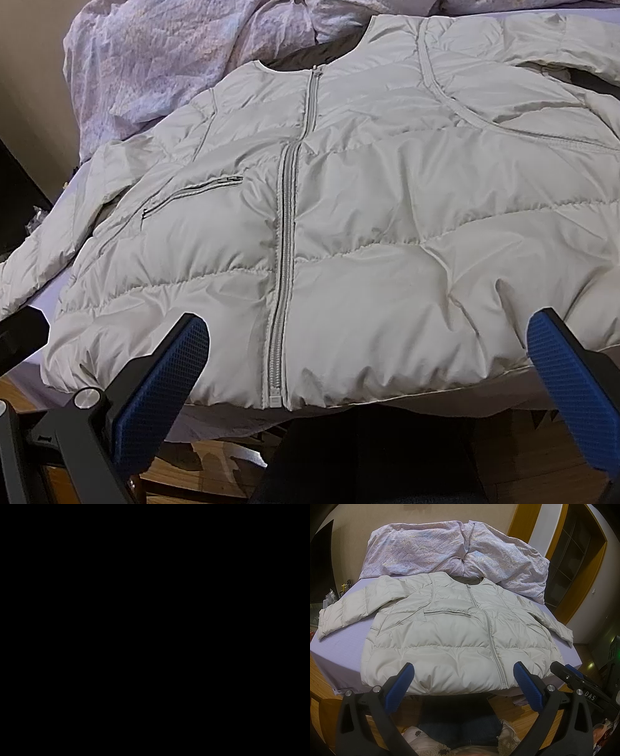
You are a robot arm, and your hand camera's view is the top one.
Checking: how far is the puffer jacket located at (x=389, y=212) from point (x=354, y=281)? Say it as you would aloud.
five centimetres

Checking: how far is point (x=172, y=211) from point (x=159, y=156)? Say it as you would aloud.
twenty centimetres

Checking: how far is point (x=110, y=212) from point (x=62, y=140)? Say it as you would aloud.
eighty-four centimetres

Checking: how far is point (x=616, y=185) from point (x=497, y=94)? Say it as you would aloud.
fourteen centimetres

